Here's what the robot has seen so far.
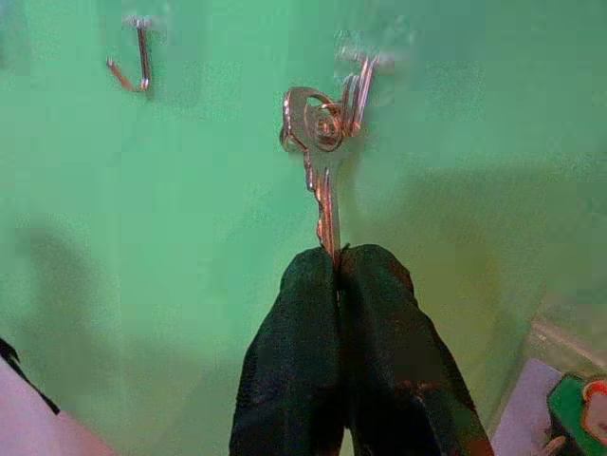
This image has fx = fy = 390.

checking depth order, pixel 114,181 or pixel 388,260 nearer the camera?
pixel 388,260
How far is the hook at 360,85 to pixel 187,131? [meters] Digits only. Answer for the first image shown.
0.076
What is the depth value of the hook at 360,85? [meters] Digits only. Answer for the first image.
0.120
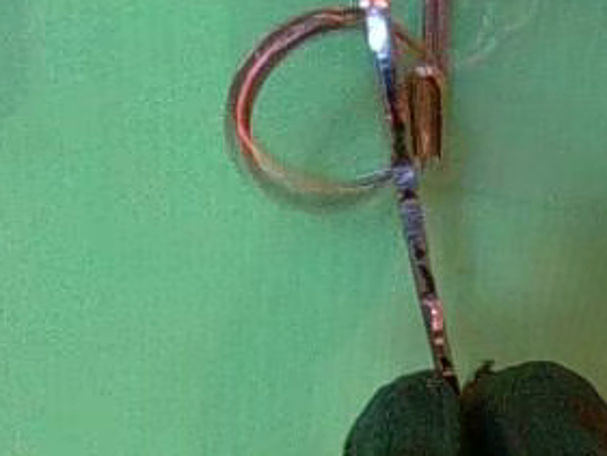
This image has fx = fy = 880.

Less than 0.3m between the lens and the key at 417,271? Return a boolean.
true
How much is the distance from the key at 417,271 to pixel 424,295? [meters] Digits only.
0.003
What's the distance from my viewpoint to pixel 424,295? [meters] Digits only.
0.118
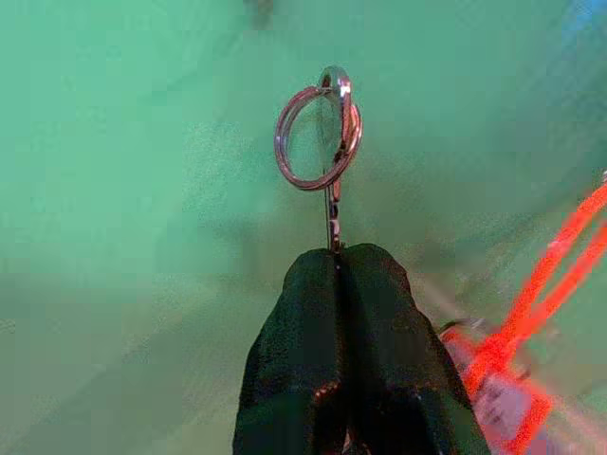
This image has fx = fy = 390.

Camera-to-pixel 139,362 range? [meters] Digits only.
0.146
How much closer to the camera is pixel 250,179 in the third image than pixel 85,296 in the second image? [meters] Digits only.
0.039
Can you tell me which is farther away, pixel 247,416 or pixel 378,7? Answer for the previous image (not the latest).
pixel 247,416
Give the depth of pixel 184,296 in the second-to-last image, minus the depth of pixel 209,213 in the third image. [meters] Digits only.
0.022
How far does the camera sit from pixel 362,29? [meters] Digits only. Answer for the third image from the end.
0.116
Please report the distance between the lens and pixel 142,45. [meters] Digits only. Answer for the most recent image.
0.110
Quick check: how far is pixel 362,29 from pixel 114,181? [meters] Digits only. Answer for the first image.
0.140
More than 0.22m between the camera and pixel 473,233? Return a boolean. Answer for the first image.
false
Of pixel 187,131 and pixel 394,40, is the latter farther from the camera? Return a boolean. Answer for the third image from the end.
false
